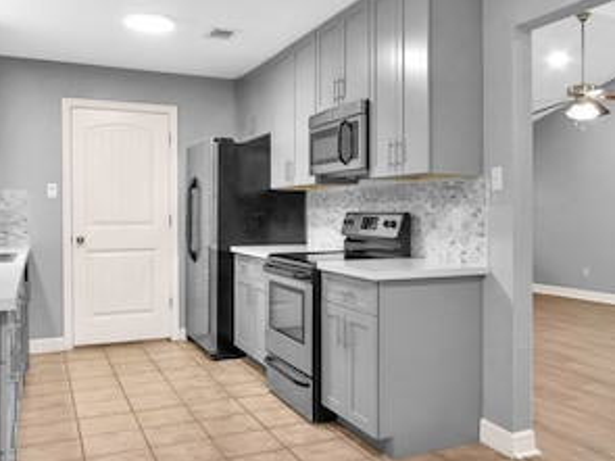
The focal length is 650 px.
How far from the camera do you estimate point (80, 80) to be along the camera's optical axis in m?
5.63

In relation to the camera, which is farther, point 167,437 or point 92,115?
point 92,115

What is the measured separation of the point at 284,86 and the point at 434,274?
2401 mm

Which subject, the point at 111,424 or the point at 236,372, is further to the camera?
the point at 236,372

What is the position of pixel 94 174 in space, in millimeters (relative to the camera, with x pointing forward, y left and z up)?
(5678, 1785, 487)

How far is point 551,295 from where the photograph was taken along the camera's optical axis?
8.59 metres

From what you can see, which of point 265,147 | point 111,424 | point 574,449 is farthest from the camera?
point 265,147

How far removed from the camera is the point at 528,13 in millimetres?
2907

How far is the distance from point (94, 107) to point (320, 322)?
3.23 metres

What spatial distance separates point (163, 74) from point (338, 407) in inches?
147

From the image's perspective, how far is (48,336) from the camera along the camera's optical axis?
5.54 metres

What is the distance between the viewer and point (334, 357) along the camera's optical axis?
3.41m

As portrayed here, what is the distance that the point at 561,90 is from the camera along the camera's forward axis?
7.73m

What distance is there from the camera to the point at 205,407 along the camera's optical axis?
392cm

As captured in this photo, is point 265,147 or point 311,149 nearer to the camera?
point 311,149

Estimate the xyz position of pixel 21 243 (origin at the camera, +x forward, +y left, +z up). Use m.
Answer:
(5.45, 2.28, -0.09)

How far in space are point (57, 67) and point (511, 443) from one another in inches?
181

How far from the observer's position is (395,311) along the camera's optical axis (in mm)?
3027

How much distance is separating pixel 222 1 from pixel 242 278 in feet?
6.37

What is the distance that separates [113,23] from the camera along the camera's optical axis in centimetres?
442

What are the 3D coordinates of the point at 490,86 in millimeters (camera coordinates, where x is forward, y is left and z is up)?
(3169, -926, 724)

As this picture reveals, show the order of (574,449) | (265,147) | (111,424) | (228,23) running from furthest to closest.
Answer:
(265,147), (228,23), (111,424), (574,449)

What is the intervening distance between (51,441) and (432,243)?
2263 mm
